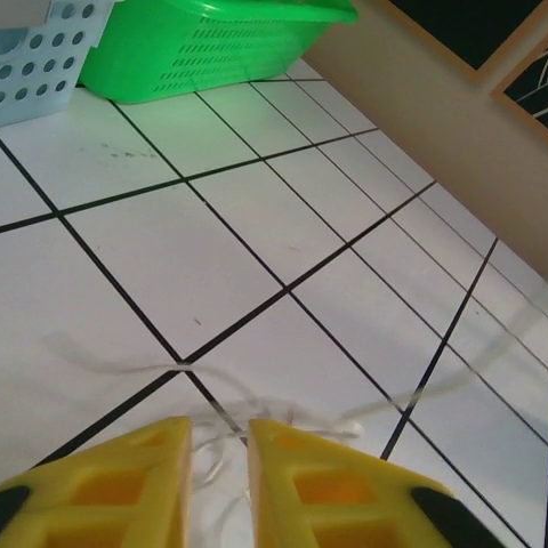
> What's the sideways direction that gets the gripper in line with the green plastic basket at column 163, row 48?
left
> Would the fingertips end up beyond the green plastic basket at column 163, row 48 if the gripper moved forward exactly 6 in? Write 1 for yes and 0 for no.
0
